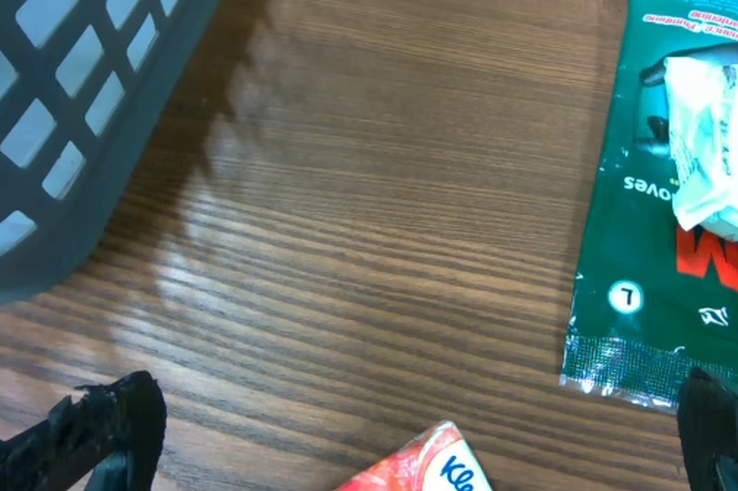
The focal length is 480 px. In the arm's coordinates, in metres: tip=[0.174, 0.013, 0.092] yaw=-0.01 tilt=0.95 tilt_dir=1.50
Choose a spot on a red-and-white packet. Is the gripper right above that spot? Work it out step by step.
Red-and-white packet: at (433, 466)
Where the gripper would land: (405, 438)
Error right in the image ≈ 0.009 m
Error up in the image ≈ -0.011 m
Image right, in the arm's axes = (cos(yaw), sin(yaw)) = (cos(-0.01), sin(-0.01)) = (1.000, -0.010)
Image up, in the arm's axes = (-sin(yaw), cos(yaw)) = (0.010, 1.000)
Move = error right × image right + error up × image up = 0.009 × (1.000, -0.010) + (-0.011) × (0.010, 1.000) = (0.009, -0.011) m
New position = tip + move = (0.174, 0.013) + (0.009, -0.011) = (0.183, 0.002) m
Length of the move = √(0.009² + (-0.011)²) = 0.014 m
Lined up (within 0.02 m)? 0.014 < 0.02, so yes
